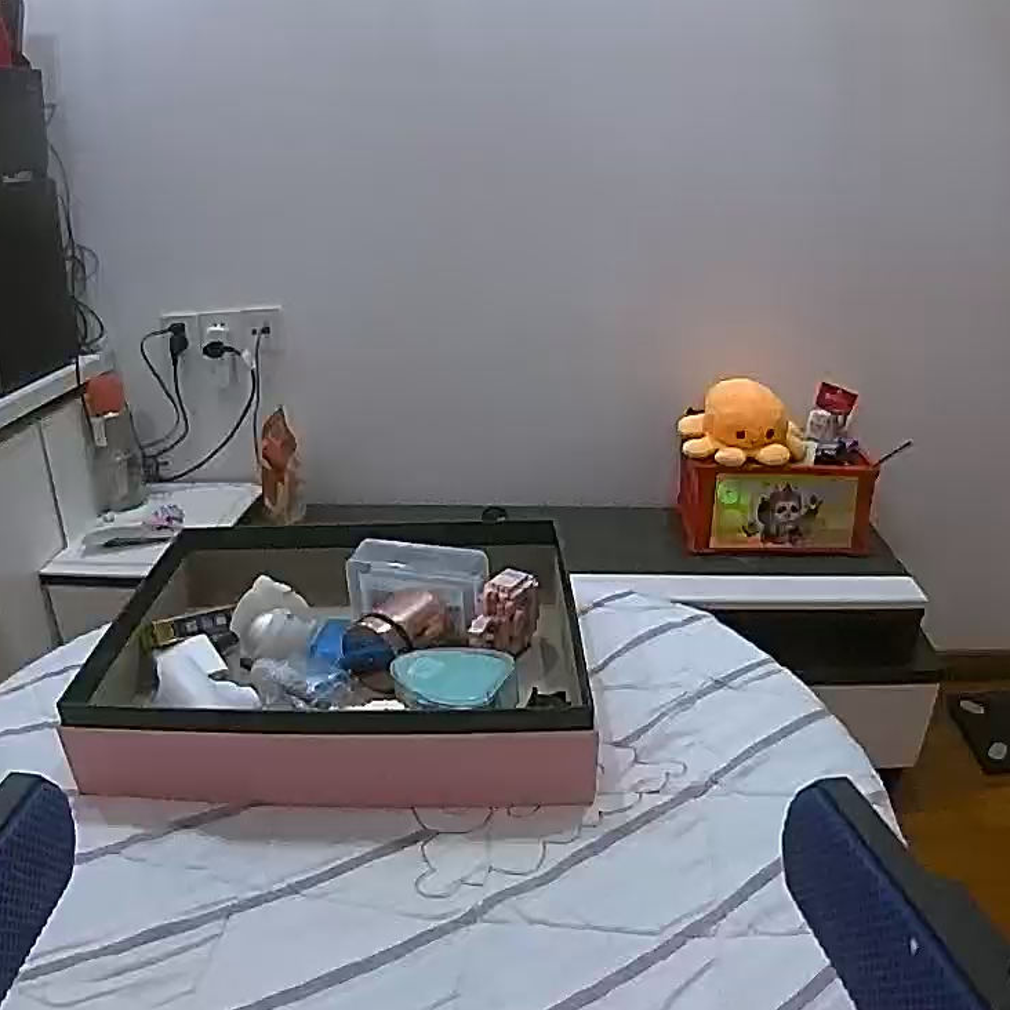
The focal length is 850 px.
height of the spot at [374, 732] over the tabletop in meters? 0.044 metres
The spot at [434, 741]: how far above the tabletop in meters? 0.040 metres
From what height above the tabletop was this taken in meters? 0.294 metres
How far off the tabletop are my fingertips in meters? 0.206 metres
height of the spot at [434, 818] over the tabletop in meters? 0.000 metres
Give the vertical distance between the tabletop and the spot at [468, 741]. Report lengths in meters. 0.039 metres
